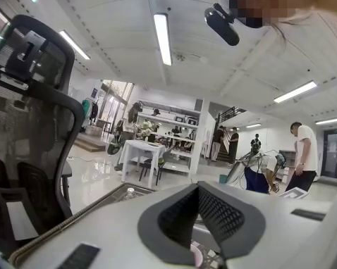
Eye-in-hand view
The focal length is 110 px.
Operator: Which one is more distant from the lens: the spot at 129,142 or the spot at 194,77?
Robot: spot at 194,77
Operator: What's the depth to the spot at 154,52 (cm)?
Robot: 201
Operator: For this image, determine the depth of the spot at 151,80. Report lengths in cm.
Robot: 330
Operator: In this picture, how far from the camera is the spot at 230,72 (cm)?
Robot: 189
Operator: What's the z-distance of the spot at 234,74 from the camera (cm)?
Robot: 184
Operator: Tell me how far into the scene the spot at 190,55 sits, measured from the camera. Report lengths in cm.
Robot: 182
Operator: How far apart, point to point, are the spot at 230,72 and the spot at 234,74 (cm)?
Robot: 9
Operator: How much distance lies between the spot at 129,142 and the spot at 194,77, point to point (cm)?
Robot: 227
